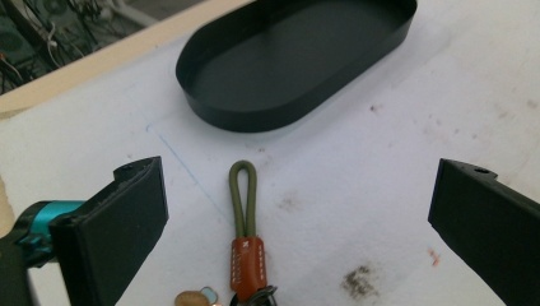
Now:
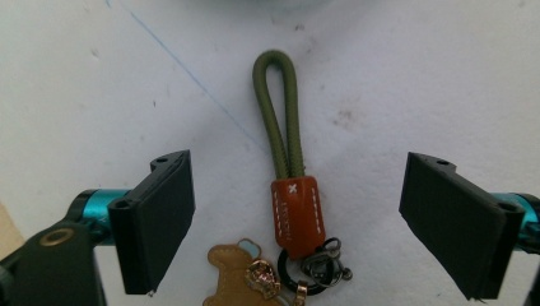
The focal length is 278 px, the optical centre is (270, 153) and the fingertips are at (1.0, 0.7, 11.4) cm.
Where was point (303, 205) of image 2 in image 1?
[251, 256]
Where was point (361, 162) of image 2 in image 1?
[296, 233]
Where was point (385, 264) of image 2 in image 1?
out of view
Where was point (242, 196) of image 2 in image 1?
[210, 255]
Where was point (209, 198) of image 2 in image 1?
[184, 255]
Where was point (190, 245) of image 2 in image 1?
[162, 293]
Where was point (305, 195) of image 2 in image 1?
[254, 250]
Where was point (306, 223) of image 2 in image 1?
[252, 269]
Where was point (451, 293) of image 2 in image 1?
out of view
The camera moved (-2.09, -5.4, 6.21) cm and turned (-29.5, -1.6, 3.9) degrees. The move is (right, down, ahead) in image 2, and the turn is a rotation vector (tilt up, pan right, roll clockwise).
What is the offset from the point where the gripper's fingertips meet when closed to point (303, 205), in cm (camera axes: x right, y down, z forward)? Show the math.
Same point in image 1: (251, 256)
Lens distortion: small
With the camera's turn undone = (251, 256) rotated by (29.5, 1.6, -3.9) degrees = (262, 109)
Parallax in y = 109 − 205 = -96 px
Pixels from centre = 109 − 153 = -44 px
Depth = (focal length × move down − pixels from centre × move ahead) ÷ parallax = (278 × (-5.4) − (-44) × 6.21) ÷ (-96) = (-1501.2 − (-273.24)) ÷ (-96) = -1227.96 ÷ (-96) = 12.8 cm
Right of the camera = (x − centre x) × depth ÷ focal length = (303 − 270) × 12.8 ÷ 278 = 1.5 cm
Down from the camera = (y − centre y) × depth ÷ focal length = (205 − 153) × 12.8 ÷ 278 = 2.4 cm
Offset = (right, down, depth) − fingertips = (1.5, 2.4, 12.8) − (1.0, 0.7, 11.4) = (0.5, 1.7, 1.4) cm
Is that point where the fingertips would close? no
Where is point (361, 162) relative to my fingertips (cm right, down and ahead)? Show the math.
Same point in image 1: (296, 233)
Lens distortion: small
With the camera's turn undone = (296, 233) rotated by (29.5, 1.6, -3.9) degrees = (304, 84)
Parallax in y = 84 − 162 = -78 px
Pixels from centre = 84 − 153 = -69 px
Depth = (focal length × move down − pixels from centre × move ahead) ÷ parallax = (278 × (-5.4) − (-69) × 6.21) ÷ (-78) = (-1501.2 − (-428.49)) ÷ (-78) = -1072.71 ÷ (-78) = 13.8 cm
Right of the camera = (x − centre x) × depth ÷ focal length = (361 − 270) × 13.8 ÷ 278 = 4.5 cm
Down from the camera = (y − centre y) × depth ÷ focal length = (162 − 153) × 13.8 ÷ 278 = 0.4 cm
Offset = (right, down, depth) − fingertips = (4.5, 0.4, 13.8) − (1.0, 0.7, 11.4) = (3.5, -0.3, 2.4) cm
Is that point where the fingertips would close? no
